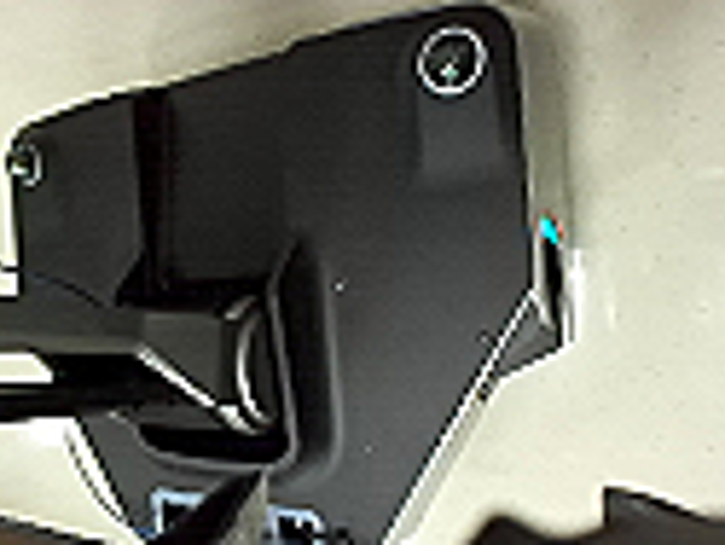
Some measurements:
Input: Which is the more faraway one, the surface at (582, 426) or the surface at (345, 437)? Tell me briefly.
Output: The surface at (582, 426).
Input: Can you tell how far the surface at (362, 391) is from the camera? Tell me briefly.
Output: About 48.1 cm.
Input: Is the surface at (675, 286) in front of the surface at (507, 327), as seen from the camera? (yes/no)
Output: No
Input: Tell me the distance between the camera and the surface at (437, 95). Tell me briefly.
Output: 44.0 cm, roughly.
Input: What's the z-distance of the surface at (345, 49) from the camera? Tell me briefly.
Output: I'd say 47.1 cm.
